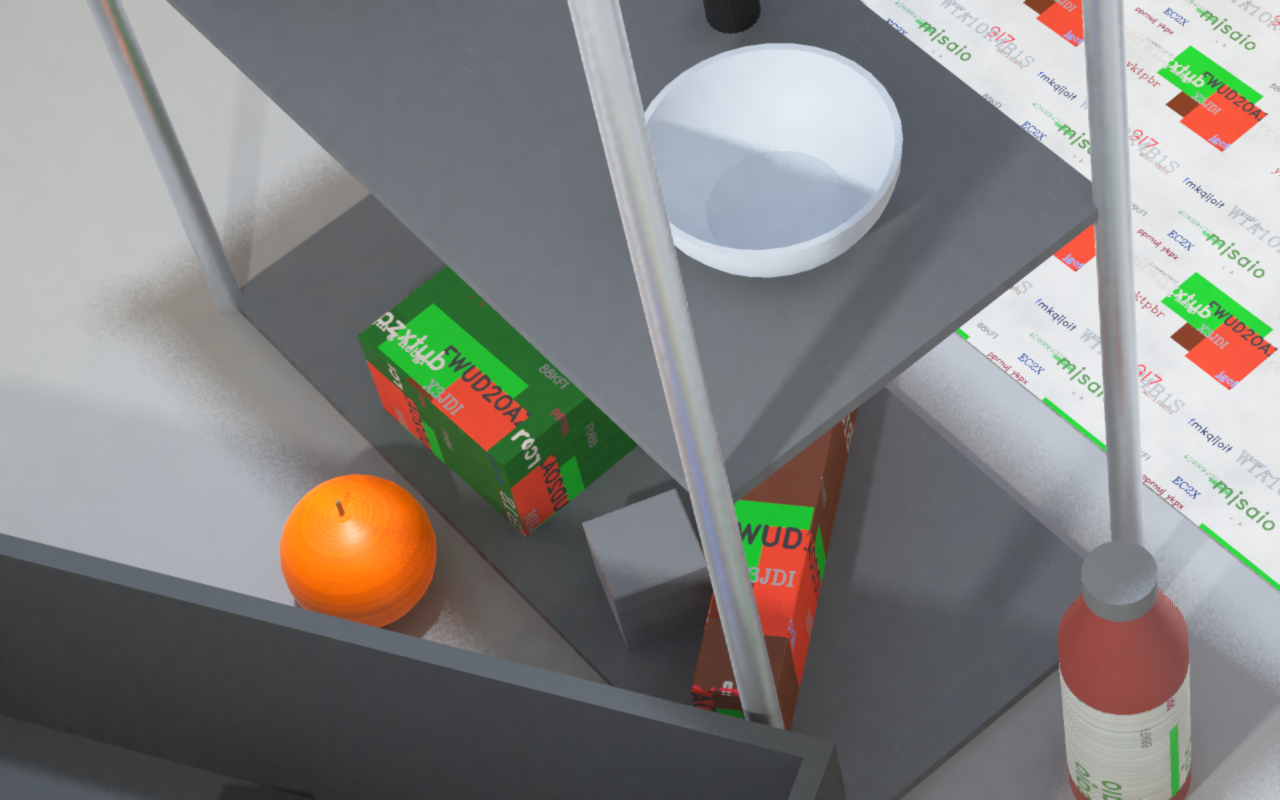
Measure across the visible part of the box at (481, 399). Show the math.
Real size: about 12.5 cm
Edges: (388, 311), (580, 492)
Size in pixels = sqrt((580 - 388)^2 + (492 - 311)^2) = 264 px
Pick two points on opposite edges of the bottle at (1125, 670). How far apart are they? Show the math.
Real size: about 5.2 cm
Edges: (1060, 672), (1188, 669)
Size in pixels = sqrt((1188 - 1060)^2 + (672 - 669)^2) = 128 px
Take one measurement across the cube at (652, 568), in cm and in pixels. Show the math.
Real size: about 6.2 cm
Edges: (629, 506), (676, 632)
Size in pixels = sqrt((676 - 629)^2 + (632 - 506)^2) = 134 px
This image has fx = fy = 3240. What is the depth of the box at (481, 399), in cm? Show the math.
Depth = focal length * real size / size in pixels = 3240 * 12.5 / 264 = 153.4 cm
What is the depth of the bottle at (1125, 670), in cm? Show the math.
Depth = focal length * real size / size in pixels = 3240 * 5.2 / 128 = 131.6 cm
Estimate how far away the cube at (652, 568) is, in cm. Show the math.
Depth = focal length * real size / size in pixels = 3240 * 6.2 / 134 = 149.9 cm
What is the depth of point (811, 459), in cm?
147.2
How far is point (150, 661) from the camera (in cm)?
140.2
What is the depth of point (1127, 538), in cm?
140.3
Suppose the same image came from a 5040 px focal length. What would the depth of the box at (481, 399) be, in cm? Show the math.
Depth = focal length * real size / size in pixels = 5040 * 12.5 / 264 = 238.6 cm
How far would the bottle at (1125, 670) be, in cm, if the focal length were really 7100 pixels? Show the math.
Depth = focal length * real size / size in pixels = 7100 * 5.2 / 128 = 288.4 cm
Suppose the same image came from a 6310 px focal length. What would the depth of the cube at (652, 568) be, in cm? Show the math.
Depth = focal length * real size / size in pixels = 6310 * 6.2 / 134 = 292.0 cm
